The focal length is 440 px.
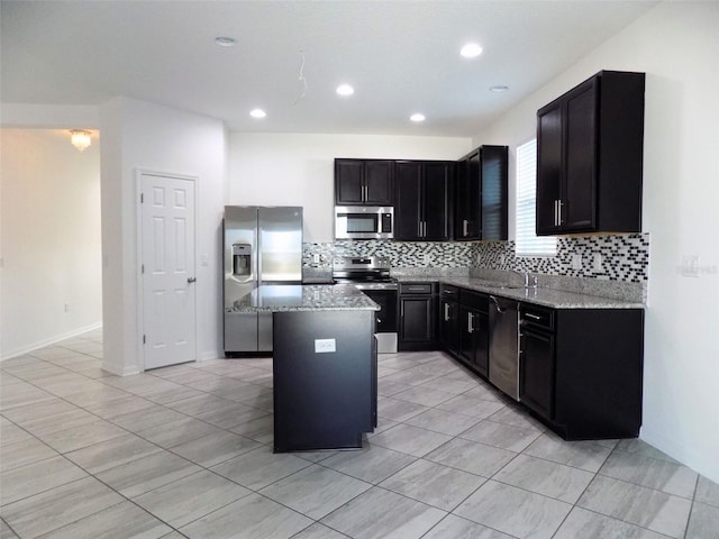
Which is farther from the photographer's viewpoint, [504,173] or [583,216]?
[504,173]

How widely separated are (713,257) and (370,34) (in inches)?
104

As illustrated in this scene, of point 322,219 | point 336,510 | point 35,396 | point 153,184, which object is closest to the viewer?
point 336,510

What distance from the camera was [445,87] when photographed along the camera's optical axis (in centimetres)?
425

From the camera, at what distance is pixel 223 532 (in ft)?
6.56

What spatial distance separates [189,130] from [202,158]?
338mm

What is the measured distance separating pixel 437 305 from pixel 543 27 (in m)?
3.27

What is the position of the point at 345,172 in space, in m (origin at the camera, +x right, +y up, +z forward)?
(-0.18, 1.27, 5.76)

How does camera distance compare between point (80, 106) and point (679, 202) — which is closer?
point (679, 202)

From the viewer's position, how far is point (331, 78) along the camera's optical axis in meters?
4.03

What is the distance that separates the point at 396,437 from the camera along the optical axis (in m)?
3.04

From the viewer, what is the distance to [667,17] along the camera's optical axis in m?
2.76

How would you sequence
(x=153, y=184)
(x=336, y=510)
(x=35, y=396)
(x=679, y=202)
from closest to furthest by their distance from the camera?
1. (x=336, y=510)
2. (x=679, y=202)
3. (x=35, y=396)
4. (x=153, y=184)

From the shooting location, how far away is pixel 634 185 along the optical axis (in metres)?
2.96

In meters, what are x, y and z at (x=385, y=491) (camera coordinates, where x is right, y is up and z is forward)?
(0.14, -1.18, 2.34)

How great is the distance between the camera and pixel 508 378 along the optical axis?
3678 millimetres

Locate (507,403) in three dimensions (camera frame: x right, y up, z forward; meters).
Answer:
(1.25, -1.14, 3.72)

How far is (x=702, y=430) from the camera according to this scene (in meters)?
2.52

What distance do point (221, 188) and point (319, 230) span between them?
4.54 feet

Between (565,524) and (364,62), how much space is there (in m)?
3.48

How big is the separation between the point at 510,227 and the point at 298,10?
3.22m

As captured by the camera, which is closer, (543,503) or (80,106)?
(543,503)

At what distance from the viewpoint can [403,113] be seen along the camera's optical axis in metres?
5.12
